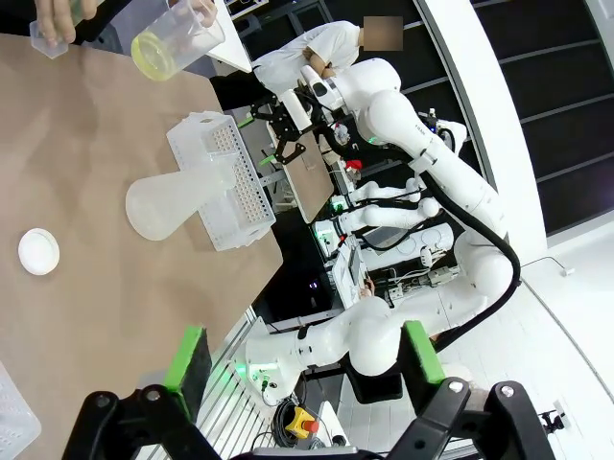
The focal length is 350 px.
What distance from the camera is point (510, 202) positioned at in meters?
3.914

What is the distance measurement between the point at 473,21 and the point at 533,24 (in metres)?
0.904

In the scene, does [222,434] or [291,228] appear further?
[291,228]

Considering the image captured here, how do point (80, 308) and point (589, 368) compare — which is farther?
point (589, 368)

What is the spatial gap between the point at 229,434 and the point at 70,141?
27.21 inches

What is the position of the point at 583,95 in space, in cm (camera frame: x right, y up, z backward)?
(371.8, 189.1, -329.1)

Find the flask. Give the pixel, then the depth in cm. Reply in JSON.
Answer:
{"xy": [168, 201], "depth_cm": 47.9}

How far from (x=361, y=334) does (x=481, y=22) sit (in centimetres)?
444.2

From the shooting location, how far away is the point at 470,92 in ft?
12.080

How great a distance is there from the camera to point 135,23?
218.5 cm

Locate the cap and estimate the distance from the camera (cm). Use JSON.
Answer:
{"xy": [38, 251], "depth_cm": 31.0}

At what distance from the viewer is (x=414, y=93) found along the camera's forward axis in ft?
13.469

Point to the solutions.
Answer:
[154, 57]

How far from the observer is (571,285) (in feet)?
9.792

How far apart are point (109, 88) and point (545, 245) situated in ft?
16.275

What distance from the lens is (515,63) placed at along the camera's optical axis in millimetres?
3440

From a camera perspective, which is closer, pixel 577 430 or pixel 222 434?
pixel 222 434

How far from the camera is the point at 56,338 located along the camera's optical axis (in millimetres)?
304

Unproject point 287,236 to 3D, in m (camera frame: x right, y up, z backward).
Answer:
(-0.108, 0.001, -2.014)

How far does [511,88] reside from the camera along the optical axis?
355.3cm
